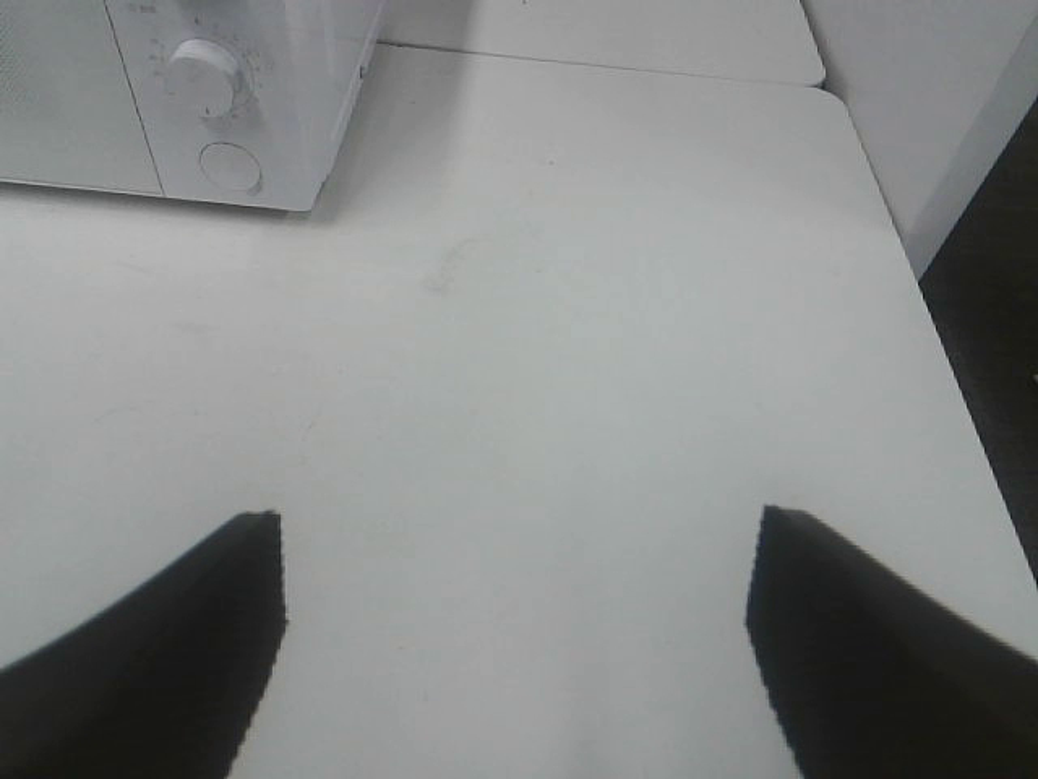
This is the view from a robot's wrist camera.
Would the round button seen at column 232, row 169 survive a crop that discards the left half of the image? no
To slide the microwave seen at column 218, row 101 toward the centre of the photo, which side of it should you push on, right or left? left
